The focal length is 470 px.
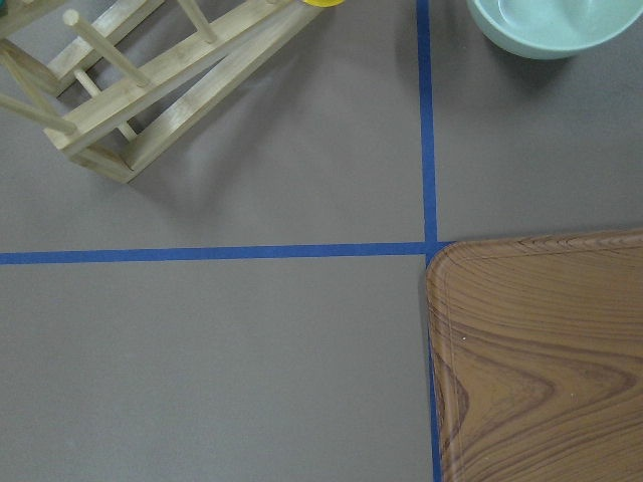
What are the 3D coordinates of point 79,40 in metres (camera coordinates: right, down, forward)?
(-0.207, -0.173, 0.397)

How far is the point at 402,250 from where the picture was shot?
37.8 cm

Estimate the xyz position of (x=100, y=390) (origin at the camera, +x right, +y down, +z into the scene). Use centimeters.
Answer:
(-18.5, 12.2, 39.0)

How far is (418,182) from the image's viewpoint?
0.380 metres

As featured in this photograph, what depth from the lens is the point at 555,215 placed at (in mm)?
369

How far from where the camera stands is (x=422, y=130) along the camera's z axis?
0.382m

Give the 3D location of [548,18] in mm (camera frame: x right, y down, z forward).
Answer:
(182, -181, 374)

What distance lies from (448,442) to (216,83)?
337 millimetres

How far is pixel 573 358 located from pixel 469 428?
93 millimetres

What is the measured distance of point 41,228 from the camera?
404mm

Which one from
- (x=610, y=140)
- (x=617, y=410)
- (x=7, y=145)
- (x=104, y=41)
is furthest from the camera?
(x=7, y=145)

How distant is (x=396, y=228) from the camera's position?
1.243ft

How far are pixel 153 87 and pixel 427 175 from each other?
216mm

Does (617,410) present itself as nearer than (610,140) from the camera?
Yes

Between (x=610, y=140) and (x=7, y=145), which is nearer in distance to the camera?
(x=610, y=140)

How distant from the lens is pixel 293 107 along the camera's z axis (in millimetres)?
392

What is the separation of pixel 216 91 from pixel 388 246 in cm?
18.9

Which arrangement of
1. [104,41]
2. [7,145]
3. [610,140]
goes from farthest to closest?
[7,145], [610,140], [104,41]

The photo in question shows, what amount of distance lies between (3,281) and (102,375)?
0.121m

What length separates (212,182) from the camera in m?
0.394

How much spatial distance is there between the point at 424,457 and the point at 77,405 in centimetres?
28.8

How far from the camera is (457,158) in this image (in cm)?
37.9
